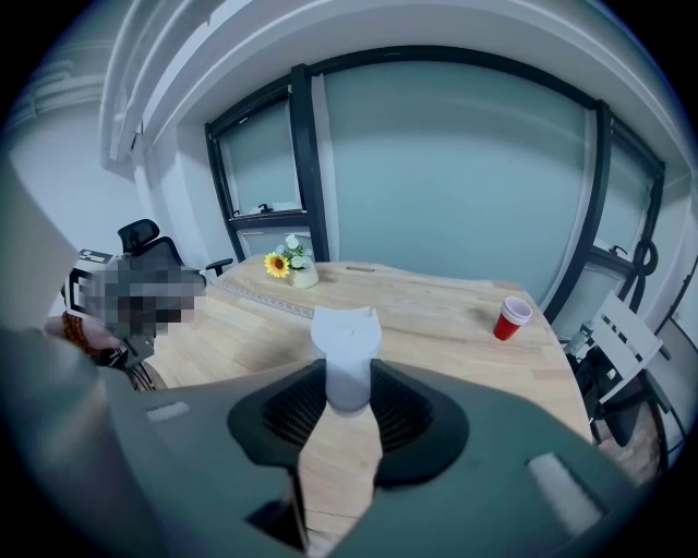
depth to the surface at column 424, row 178: 69.9 centimetres
the surface at column 219, row 256 distance to camera: 117.5 centimetres
further back: the surface at column 360, row 128 or the surface at column 256, row 337: The surface at column 360, row 128
